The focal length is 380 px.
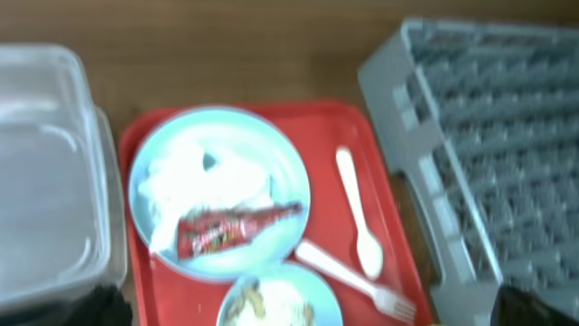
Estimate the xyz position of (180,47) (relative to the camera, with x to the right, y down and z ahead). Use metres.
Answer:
(-0.131, -0.139, 0.468)

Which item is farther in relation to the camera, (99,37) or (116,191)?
(99,37)

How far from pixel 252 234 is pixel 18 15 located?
34.0 centimetres

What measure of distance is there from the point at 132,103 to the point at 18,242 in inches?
6.70

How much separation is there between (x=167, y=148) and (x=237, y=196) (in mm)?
90

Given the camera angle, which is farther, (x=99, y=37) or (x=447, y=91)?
(x=447, y=91)

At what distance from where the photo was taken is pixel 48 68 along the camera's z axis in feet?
1.013

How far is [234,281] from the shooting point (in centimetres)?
37.8

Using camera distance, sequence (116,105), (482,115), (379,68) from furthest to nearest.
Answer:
(482,115) → (379,68) → (116,105)

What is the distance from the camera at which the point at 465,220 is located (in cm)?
41.4

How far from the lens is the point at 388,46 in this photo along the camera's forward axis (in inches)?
18.93

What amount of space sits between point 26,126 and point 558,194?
2.300ft

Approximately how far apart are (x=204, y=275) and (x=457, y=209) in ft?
0.927

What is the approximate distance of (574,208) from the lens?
560 mm

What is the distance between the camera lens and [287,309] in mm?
376

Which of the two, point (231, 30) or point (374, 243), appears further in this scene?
point (231, 30)

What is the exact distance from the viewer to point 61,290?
328mm

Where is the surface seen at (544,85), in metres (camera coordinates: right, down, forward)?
(0.434, -0.131, 0.618)

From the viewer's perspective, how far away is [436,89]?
1.827ft

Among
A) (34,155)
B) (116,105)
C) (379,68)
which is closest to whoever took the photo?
(34,155)

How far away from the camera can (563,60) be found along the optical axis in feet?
2.131

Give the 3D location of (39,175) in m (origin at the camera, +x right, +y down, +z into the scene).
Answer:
(-0.230, 0.012, 0.361)

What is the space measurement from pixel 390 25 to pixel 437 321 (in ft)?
1.479
